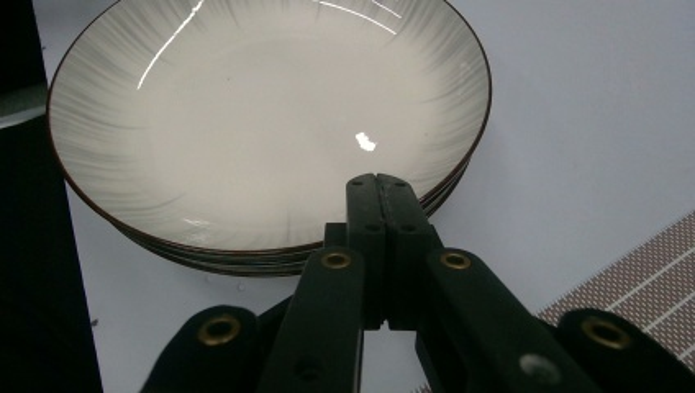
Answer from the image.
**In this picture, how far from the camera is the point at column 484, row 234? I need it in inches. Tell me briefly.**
Somewhere near 6.4 inches.

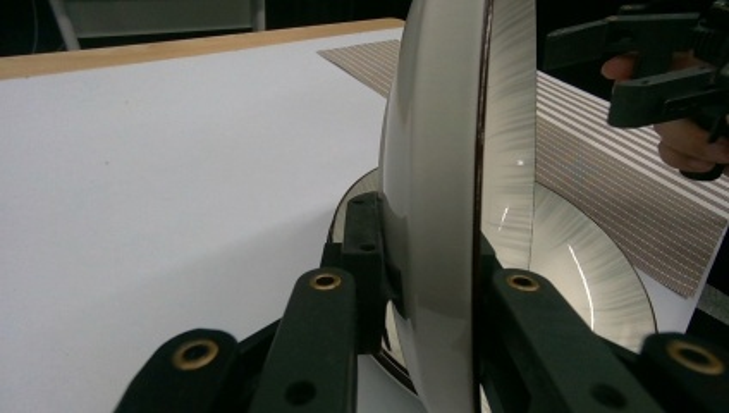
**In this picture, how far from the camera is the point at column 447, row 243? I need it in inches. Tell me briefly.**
Somewhere near 2.7 inches.

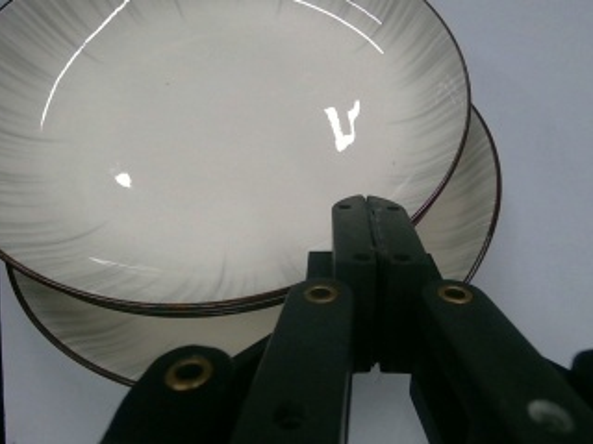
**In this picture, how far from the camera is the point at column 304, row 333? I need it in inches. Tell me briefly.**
Somewhere near 2.5 inches.

